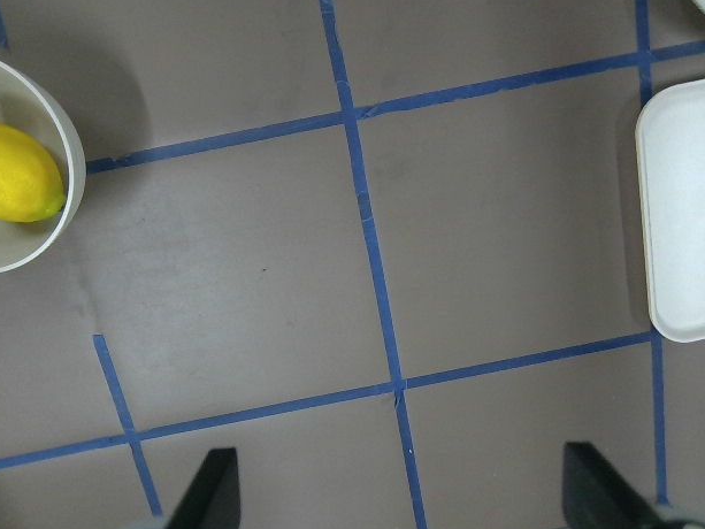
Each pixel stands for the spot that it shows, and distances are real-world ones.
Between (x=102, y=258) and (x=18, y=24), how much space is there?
0.184 m

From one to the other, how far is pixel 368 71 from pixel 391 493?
1.271 feet

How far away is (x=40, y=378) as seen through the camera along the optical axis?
1.551ft

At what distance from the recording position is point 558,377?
19.29 inches

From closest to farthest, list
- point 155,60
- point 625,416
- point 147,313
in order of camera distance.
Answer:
1. point 155,60
2. point 147,313
3. point 625,416

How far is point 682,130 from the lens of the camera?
0.430 m

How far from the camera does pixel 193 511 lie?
0.114 m

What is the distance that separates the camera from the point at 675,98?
423mm

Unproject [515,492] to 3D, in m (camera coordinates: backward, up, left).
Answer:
(-0.523, -0.225, -0.161)

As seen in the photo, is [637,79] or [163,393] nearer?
[637,79]

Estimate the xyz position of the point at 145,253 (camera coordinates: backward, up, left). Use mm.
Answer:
(-445, 9, 172)

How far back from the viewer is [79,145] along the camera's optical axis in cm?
38.2

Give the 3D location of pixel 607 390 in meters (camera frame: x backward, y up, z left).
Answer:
(-0.495, -0.118, -0.238)

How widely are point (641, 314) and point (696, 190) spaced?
4.56 inches

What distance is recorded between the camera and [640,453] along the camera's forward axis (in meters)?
0.516

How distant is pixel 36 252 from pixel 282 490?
0.306 meters

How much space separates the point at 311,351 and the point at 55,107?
270mm

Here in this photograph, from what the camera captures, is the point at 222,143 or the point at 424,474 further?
the point at 424,474

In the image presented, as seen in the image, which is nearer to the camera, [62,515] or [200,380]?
[200,380]

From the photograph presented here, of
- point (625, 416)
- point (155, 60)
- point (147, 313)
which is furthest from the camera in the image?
point (625, 416)

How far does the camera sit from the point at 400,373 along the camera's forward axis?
0.483m

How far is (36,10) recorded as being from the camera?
1.286ft

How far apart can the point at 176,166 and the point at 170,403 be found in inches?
8.37
